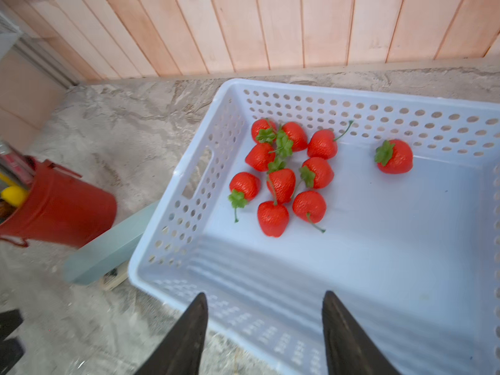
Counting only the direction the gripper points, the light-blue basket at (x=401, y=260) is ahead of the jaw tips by 11.1 cm.
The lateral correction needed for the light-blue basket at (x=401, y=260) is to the right.
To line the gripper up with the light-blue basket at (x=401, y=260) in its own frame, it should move 14.8 cm to the right and 8.5 cm down.
